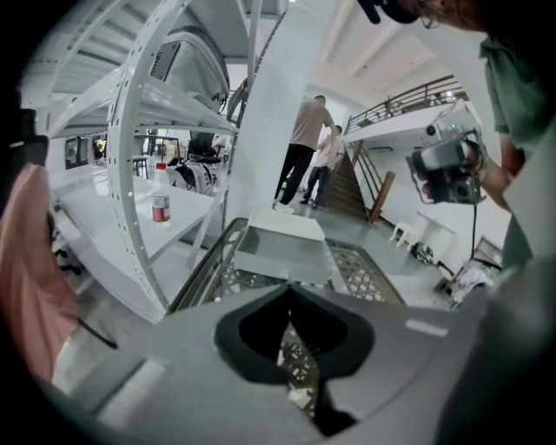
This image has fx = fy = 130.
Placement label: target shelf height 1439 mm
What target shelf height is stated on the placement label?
1439 mm
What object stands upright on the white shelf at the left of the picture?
A bottle
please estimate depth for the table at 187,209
519 mm.
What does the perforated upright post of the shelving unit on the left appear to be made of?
Painted metal
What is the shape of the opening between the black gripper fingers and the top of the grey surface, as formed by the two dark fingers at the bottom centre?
Roughly a V shape
